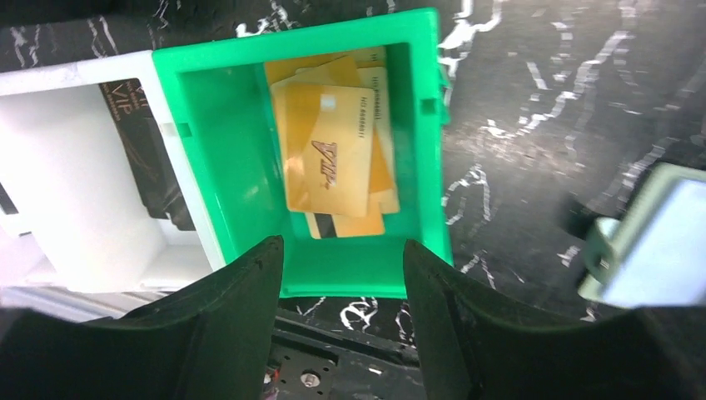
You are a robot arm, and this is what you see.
Q1. gripper aperture needed for the green bin (centimeters)?
A1. About 11.7 cm

Q2. How far is the green bin from where the picture was taken (centimeters)?
A2. About 14.8 cm

